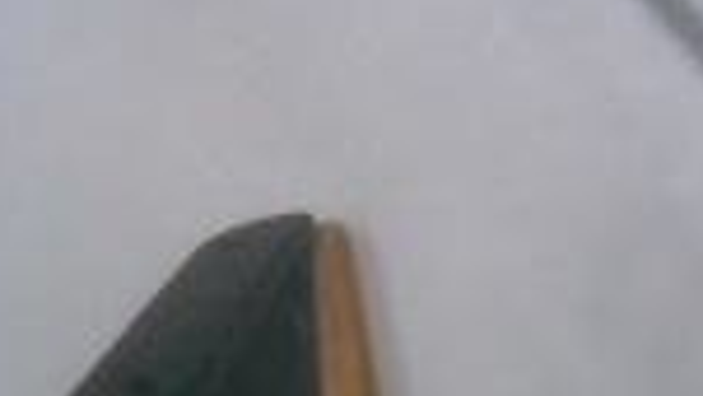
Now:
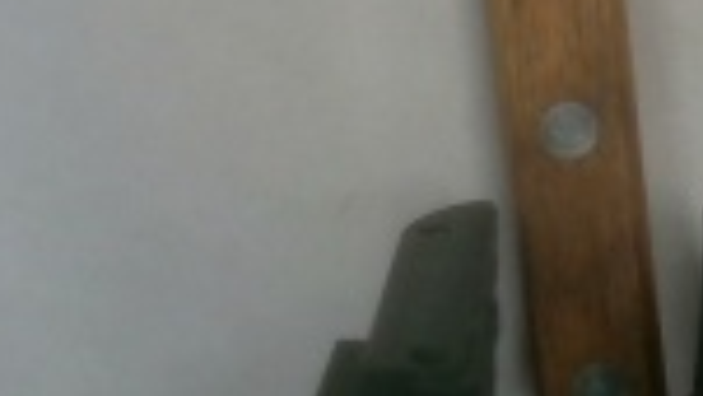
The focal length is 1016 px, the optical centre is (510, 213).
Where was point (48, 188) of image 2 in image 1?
out of view
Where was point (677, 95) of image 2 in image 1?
out of view
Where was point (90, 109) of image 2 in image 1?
out of view
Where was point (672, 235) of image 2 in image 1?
out of view
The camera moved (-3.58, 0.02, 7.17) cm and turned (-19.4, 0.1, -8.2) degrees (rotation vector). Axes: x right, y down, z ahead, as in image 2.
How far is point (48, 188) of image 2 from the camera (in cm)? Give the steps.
Match in image 1: out of view, so can't triangulate
Estimated depth: about 12.0 cm
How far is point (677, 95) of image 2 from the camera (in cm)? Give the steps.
Match in image 1: out of view, so can't triangulate
Estimated depth: about 11.7 cm
